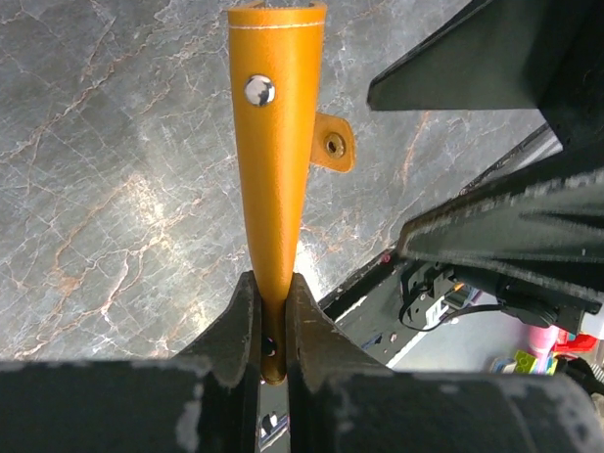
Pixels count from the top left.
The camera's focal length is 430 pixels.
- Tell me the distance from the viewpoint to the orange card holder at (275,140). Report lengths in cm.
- ~9.5 centimetres
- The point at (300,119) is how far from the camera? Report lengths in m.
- ~0.095 metres
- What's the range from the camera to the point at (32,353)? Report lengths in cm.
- ~22.6 centimetres
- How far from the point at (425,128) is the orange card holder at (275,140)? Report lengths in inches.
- ~13.3 inches
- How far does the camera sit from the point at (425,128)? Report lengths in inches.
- ~15.8 inches
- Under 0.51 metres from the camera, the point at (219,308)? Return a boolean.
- true
